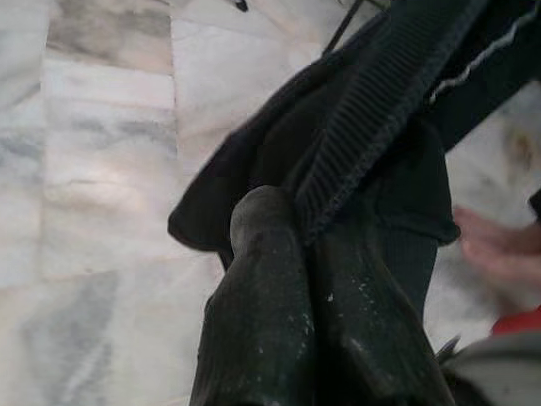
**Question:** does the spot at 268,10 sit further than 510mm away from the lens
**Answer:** Yes

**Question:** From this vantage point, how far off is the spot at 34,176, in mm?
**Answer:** Seen from the camera, the spot at 34,176 lies at a depth of 790mm.

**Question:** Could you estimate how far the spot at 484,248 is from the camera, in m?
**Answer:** The estimated depth of the spot at 484,248 from the camera is 0.836m.

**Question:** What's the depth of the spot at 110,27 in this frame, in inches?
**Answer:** The camera is separated from the spot at 110,27 by 40.0in.

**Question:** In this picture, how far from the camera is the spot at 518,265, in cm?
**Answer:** Relative to the camera, the spot at 518,265 sits at a depth of 79.4cm.

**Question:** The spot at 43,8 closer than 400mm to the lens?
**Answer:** No

